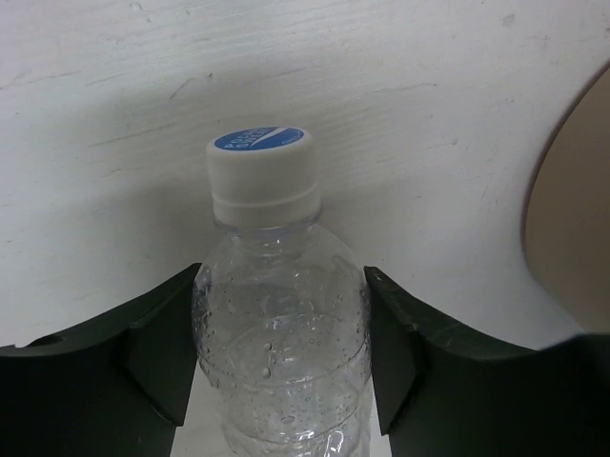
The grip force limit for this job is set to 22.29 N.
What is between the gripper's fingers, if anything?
A clear plastic bottle

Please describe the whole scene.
A clear plastic bottle with a white cap and a blue top label sits between two black gripper fingers. Behind it is a pale, scuffed surface with some dark scratches. Part of a brownish object with a curved edge shows at the right side.

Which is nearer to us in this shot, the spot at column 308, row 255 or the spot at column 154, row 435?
the spot at column 154, row 435

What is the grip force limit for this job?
The grip force limit is 22.29 N.

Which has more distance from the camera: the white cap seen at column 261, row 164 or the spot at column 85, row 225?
the spot at column 85, row 225

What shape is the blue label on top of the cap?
The blue label is round, though it looks like an oval from this angle.

